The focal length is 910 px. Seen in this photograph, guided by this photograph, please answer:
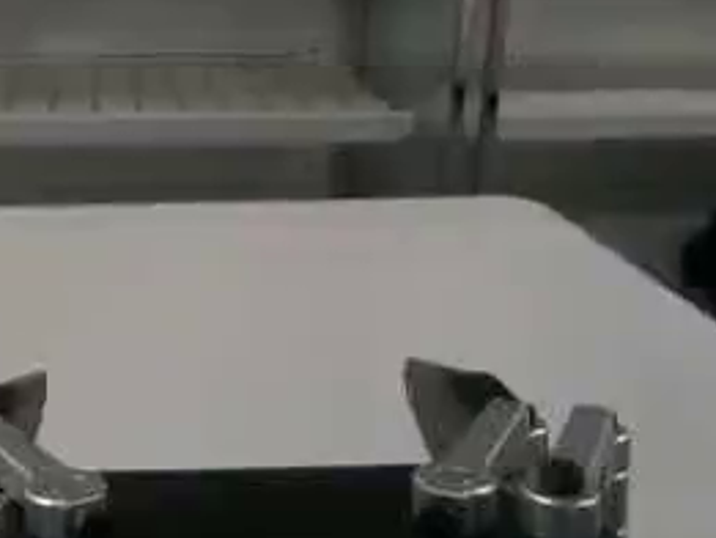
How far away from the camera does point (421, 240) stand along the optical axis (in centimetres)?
61.0

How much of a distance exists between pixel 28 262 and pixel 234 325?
0.483 feet

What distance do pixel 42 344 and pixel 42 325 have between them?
2.1 centimetres

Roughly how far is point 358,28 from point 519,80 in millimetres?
275

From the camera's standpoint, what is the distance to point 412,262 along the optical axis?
57.8 cm

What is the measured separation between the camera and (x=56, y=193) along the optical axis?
4.827 feet

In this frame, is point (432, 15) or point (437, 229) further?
point (432, 15)

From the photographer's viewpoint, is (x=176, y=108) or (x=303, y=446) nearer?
(x=303, y=446)

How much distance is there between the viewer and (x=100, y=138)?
3.668 ft

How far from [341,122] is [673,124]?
1.605ft

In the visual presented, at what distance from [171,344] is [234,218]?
0.191 meters

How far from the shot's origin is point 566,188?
1715 mm

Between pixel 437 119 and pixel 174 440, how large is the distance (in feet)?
2.881

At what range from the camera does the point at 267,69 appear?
142.1 centimetres

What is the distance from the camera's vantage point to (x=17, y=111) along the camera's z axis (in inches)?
44.10

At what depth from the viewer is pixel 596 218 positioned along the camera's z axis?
68.98 inches

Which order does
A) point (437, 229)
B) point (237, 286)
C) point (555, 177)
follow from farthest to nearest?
1. point (555, 177)
2. point (437, 229)
3. point (237, 286)

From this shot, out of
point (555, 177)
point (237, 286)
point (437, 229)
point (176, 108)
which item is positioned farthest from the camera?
point (555, 177)

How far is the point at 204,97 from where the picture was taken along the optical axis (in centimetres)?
124.0

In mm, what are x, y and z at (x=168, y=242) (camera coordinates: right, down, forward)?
(-122, -17, 573)

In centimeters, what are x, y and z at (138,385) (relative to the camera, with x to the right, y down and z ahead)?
(-10.0, 5.3, 40.6)

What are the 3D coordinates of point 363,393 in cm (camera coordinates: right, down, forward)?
(0.1, 5.6, 42.2)

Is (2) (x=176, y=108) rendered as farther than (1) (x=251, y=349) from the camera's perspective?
Yes
